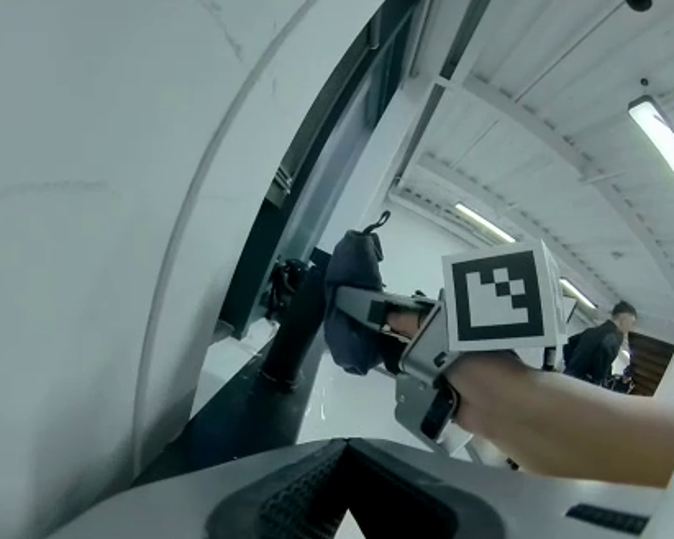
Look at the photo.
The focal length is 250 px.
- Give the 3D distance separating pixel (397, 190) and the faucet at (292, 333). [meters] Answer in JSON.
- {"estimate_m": 4.7}
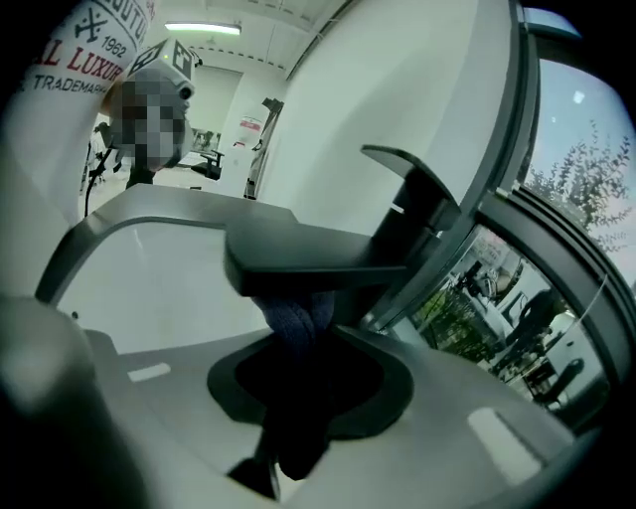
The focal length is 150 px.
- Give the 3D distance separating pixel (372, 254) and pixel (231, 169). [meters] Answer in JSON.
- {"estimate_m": 1.7}
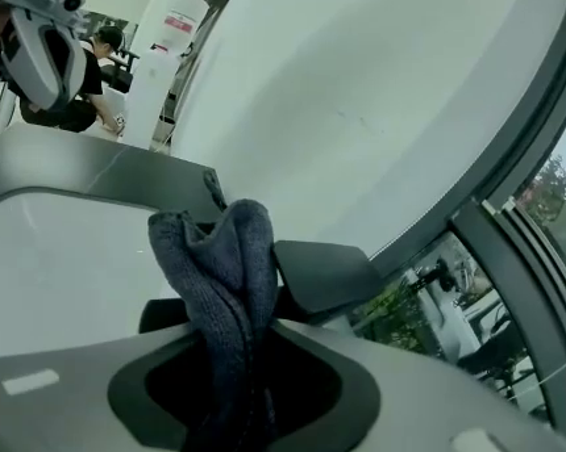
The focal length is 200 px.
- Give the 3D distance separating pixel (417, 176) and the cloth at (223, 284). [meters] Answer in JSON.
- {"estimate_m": 0.2}
